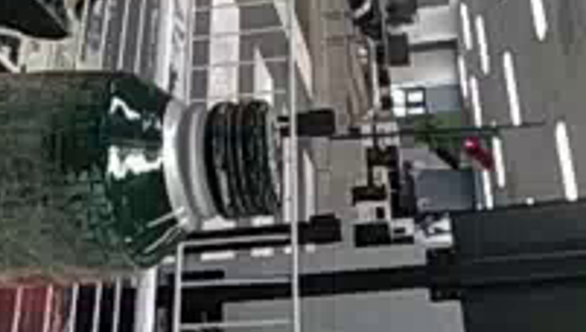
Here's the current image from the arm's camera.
<question>How far from the spot at (4,109) is the dark green bottle at (10,179)? Report lengths in centimetres.</question>
<answer>roughly 2.3 cm</answer>
<question>How far from the spot at (147,132) is the spot at (567,222)? Report lengths in centimetres.</question>
<answer>roughly 127.6 cm</answer>
<question>How far from the spot at (578,7) is the spot at (403,269)? Report lengths in centimetres.</question>
<answer>roughly 453.2 cm</answer>
<question>How far from the spot at (374,158) is the spot at (109,257)? Report lengths in centimetres.</question>
<answer>roughly 805.6 cm</answer>
<question>Estimate the distance between the camera and the dark green bottle at (10,179). Report lengths in centimetres.</question>
<answer>Approximately 18.4 cm.</answer>
<question>Camera distance of the spot at (147,132)? Report lengths in centimetres.</question>
<answer>The depth is 18.7 cm.</answer>
<question>How much distance separates the camera from the spot at (374,158)? Report lengths in centimetres.</question>
<answer>Looks like 816.9 cm.</answer>
